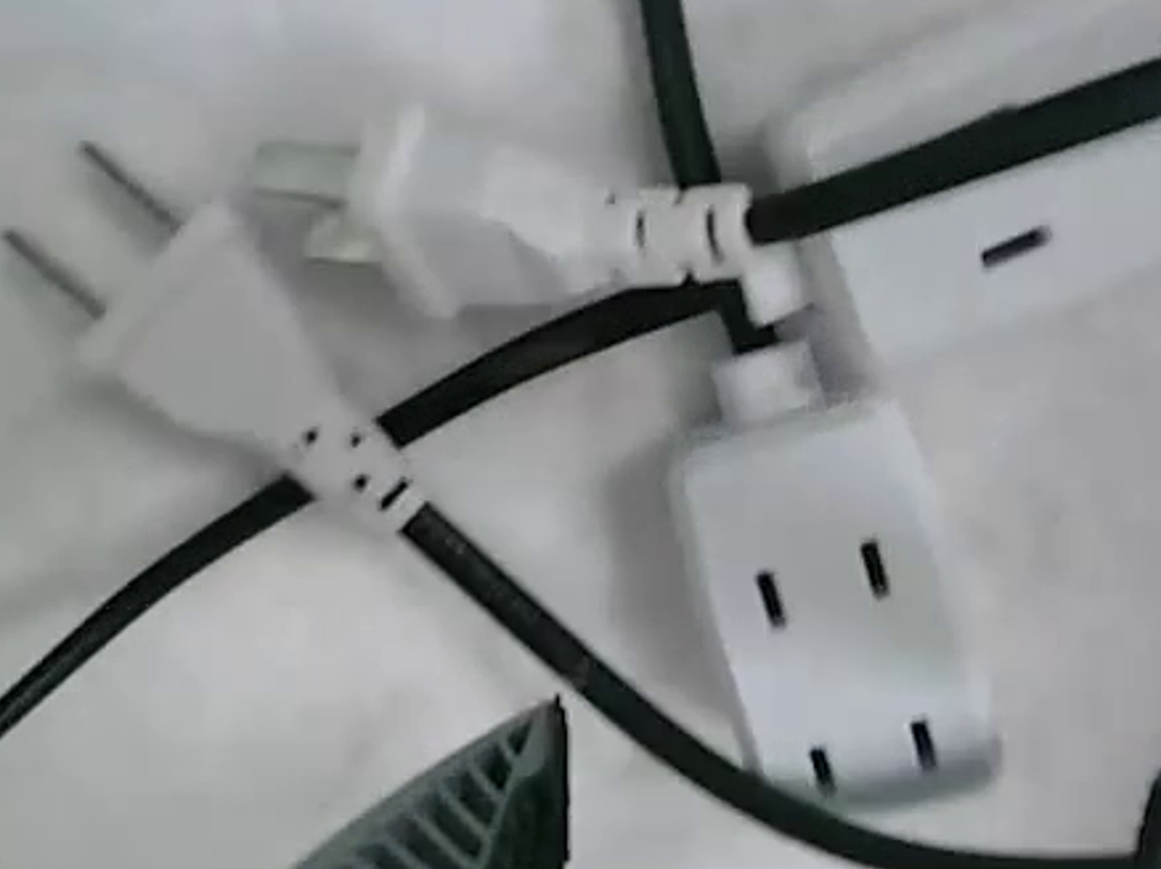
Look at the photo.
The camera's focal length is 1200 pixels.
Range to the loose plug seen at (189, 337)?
Close to 11.8 cm.

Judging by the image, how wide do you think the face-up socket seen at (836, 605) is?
About 2.5 cm across.

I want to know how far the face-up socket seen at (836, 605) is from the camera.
Estimated at 12.6 cm.

